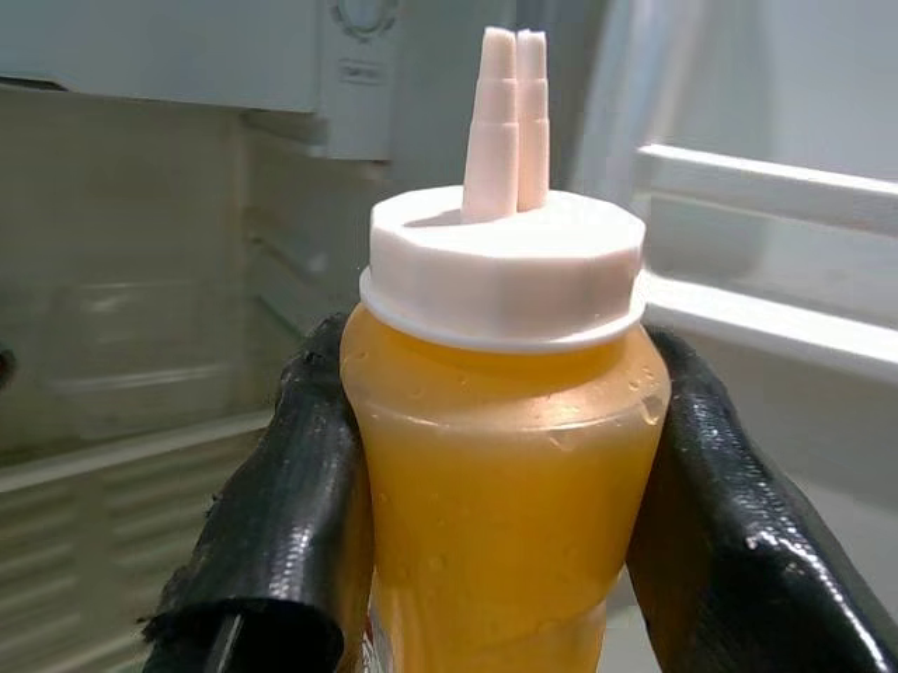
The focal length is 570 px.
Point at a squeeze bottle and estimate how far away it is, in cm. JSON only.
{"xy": [507, 384], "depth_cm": 5.9}
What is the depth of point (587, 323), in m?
0.060
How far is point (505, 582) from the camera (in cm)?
6.6
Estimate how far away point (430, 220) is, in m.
0.065
